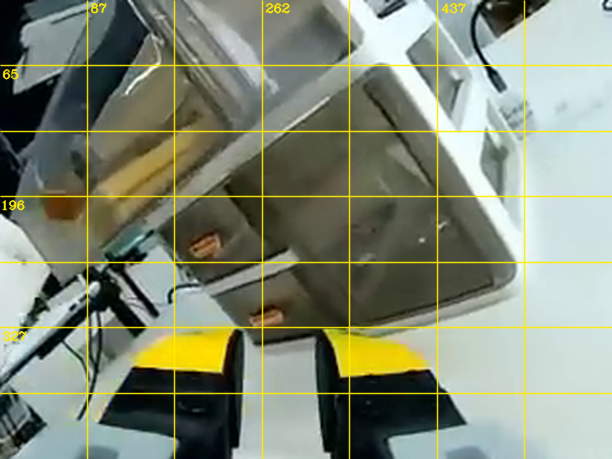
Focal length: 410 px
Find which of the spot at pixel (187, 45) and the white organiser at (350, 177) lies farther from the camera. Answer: the white organiser at (350, 177)
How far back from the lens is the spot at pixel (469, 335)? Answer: 19.8 cm
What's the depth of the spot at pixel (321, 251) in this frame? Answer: 24.0 cm
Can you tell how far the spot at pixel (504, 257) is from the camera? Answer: 19.1 cm
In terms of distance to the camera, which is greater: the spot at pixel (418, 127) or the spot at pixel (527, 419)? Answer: the spot at pixel (418, 127)
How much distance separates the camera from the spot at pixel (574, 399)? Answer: 12.2 cm
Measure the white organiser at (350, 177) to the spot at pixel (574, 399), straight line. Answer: 14.7 cm
